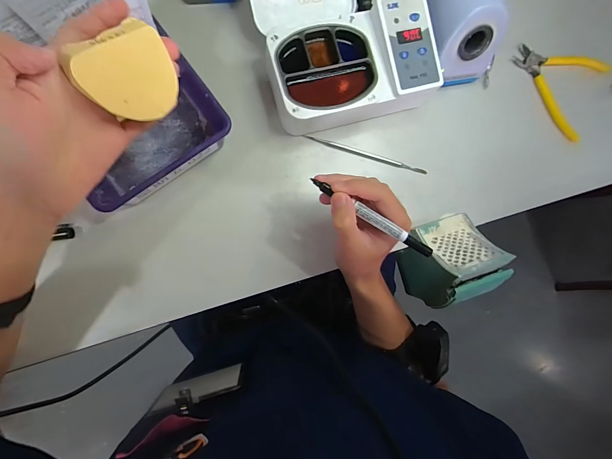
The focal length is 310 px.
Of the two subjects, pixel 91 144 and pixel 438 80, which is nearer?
pixel 91 144

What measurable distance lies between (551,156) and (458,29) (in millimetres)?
460

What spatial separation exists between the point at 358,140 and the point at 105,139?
0.282m

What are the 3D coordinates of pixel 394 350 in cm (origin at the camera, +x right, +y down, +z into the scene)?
(11.4, 15.6, 39.9)

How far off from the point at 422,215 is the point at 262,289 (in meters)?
0.237

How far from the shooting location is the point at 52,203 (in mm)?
221

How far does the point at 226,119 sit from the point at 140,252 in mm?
181

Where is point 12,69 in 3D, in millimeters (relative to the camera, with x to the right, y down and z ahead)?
(-177, -97, 186)

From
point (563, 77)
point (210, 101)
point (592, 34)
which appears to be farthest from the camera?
point (592, 34)

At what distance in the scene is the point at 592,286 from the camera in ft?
4.406

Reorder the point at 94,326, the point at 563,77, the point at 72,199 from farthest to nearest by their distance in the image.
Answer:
the point at 563,77 > the point at 94,326 > the point at 72,199

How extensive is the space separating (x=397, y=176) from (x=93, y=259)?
1.251 ft

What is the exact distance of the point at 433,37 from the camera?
355mm

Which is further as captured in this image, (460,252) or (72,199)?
(460,252)

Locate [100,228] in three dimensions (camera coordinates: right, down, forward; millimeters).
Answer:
(-232, -1, 348)

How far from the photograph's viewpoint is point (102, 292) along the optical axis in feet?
1.157

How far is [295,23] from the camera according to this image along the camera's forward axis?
1.210 ft

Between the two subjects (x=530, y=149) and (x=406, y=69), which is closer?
(x=406, y=69)

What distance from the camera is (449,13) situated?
35.9cm

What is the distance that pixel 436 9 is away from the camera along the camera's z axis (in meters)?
0.371

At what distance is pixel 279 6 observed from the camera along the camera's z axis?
0.358 meters

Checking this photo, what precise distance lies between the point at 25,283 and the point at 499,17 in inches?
21.20

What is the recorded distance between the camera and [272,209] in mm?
380
